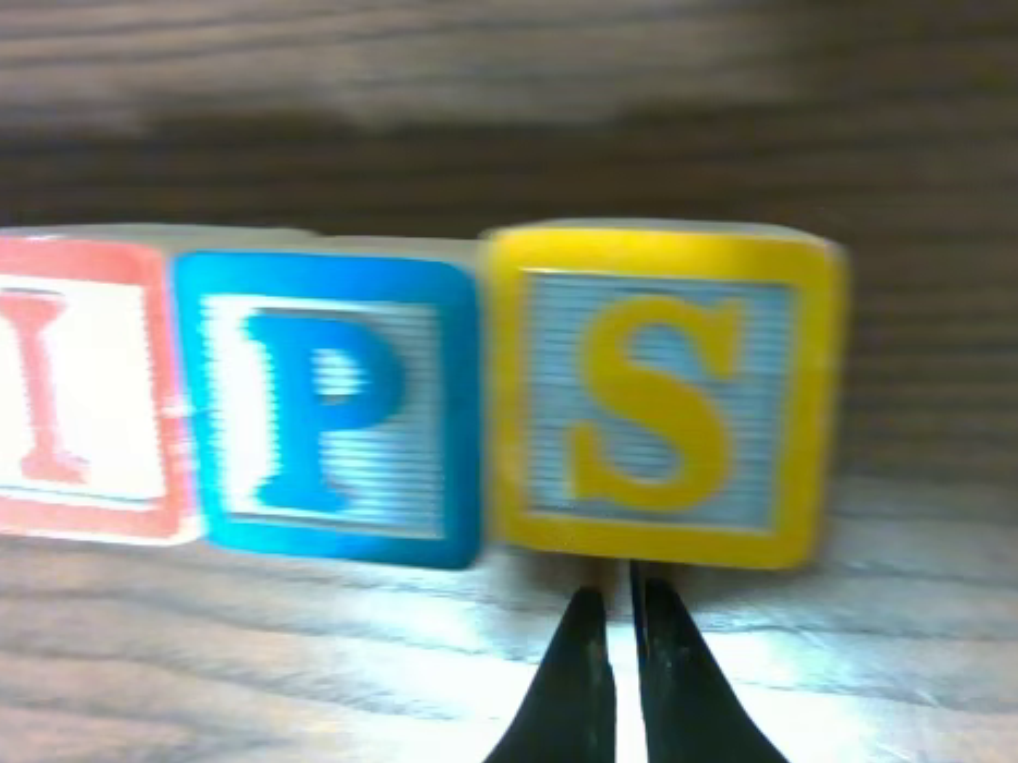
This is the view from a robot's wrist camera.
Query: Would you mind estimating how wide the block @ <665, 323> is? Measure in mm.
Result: 30
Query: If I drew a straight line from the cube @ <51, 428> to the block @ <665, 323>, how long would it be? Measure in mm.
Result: 61
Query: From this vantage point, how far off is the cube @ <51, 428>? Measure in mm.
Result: 69
